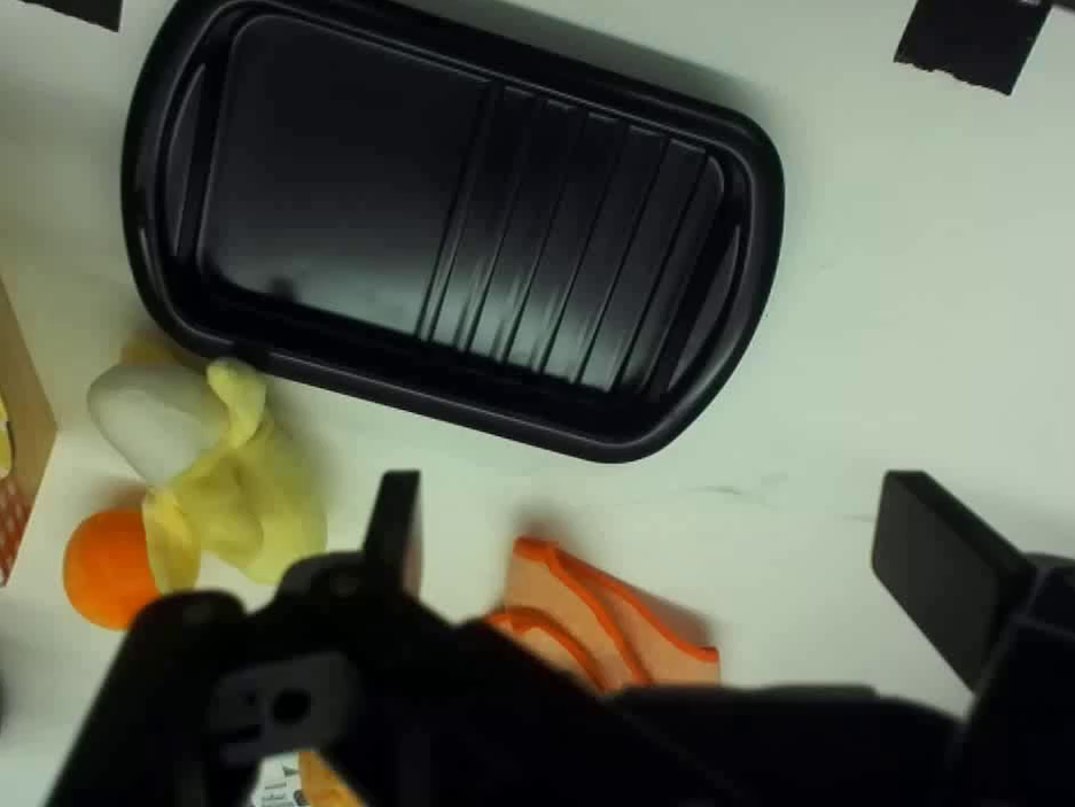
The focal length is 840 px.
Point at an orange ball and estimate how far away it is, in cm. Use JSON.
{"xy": [104, 572], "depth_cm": 38.4}
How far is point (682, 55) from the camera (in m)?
0.328
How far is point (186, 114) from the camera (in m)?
0.324
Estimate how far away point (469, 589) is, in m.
0.433
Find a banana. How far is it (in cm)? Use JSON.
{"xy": [247, 504], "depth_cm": 35.0}
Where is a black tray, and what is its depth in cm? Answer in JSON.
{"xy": [339, 176], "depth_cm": 34.3}
